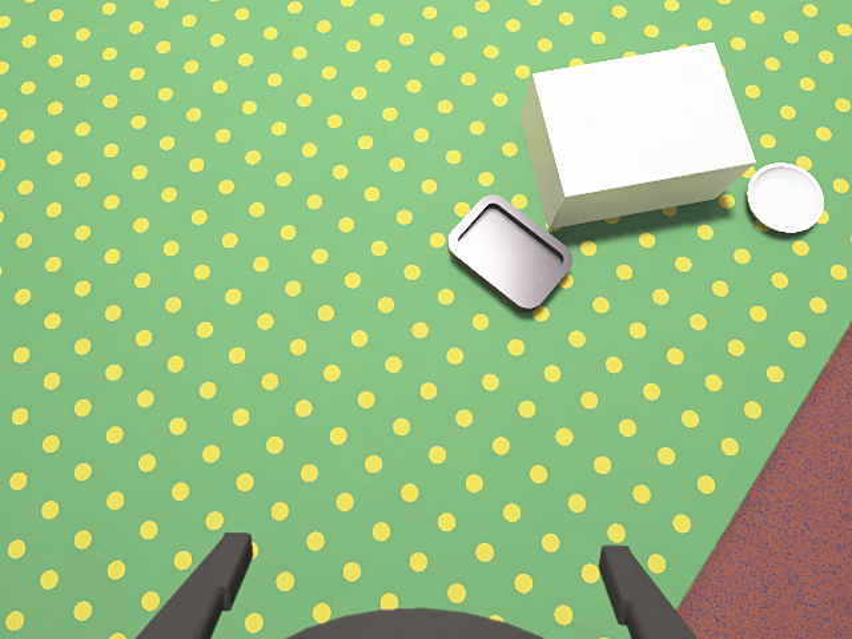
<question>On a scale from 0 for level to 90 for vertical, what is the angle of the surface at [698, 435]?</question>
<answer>0 degrees</answer>
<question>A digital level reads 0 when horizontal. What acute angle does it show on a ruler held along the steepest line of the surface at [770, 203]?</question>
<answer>0 degrees</answer>
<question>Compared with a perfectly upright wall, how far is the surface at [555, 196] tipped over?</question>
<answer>0 degrees</answer>
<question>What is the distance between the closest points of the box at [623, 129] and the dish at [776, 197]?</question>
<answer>0.022 meters</answer>
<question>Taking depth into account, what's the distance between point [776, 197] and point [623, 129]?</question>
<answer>0.167 meters</answer>
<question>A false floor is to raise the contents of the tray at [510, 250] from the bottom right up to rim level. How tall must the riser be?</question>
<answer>0.010 meters</answer>
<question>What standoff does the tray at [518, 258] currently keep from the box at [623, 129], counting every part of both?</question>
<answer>0.010 meters</answer>
